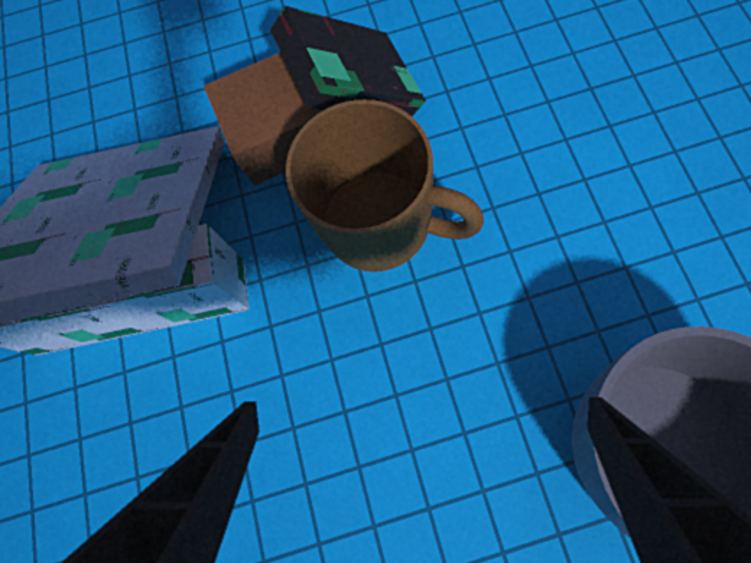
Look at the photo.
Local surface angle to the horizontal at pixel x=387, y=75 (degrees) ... 45
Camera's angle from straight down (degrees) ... 17
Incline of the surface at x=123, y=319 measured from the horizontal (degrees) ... 90
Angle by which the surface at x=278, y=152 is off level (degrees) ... 90
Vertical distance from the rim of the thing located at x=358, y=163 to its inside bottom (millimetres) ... 71
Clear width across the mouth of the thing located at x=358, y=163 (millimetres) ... 67
